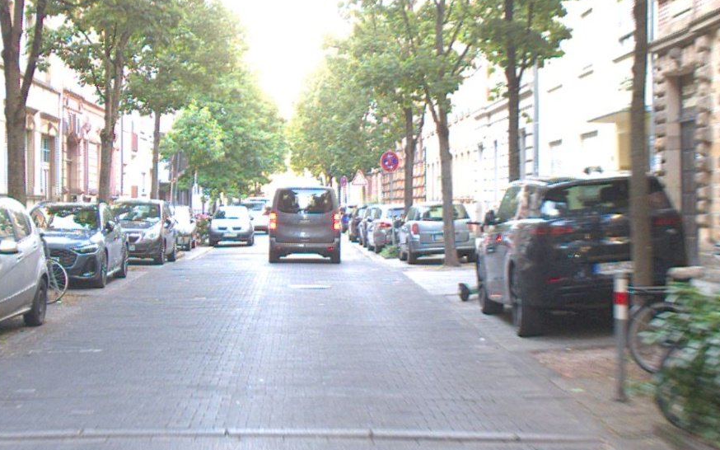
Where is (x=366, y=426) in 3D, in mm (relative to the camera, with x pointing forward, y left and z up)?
(9628, -45, -1385)

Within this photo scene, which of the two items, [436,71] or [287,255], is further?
[287,255]

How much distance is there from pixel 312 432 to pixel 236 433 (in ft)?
1.76

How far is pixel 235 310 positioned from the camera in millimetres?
19185

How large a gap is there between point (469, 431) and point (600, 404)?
156 centimetres

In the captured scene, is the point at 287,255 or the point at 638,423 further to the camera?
the point at 287,255

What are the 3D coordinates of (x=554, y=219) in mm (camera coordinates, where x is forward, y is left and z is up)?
(14838, -2139, 55)

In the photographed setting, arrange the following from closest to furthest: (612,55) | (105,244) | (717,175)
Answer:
(717,175) → (105,244) → (612,55)

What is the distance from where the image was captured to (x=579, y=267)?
48.4 ft

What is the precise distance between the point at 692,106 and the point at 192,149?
2797 centimetres

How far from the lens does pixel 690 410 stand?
893 centimetres

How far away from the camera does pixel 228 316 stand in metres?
18.3

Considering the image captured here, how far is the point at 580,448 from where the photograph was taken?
913cm

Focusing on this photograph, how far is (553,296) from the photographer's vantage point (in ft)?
48.9

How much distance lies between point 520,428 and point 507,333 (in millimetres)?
6504

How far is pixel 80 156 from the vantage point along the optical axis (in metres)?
47.7

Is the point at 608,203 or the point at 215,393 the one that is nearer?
the point at 215,393

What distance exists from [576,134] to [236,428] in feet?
82.2

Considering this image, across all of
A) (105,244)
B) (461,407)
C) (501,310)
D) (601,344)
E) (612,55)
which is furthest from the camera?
(612,55)

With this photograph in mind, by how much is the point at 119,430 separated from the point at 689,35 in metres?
16.4

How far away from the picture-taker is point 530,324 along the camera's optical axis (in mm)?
15380

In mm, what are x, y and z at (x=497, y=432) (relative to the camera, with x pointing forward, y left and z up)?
(9707, -995, -1426)

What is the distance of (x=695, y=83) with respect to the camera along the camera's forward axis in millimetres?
25125
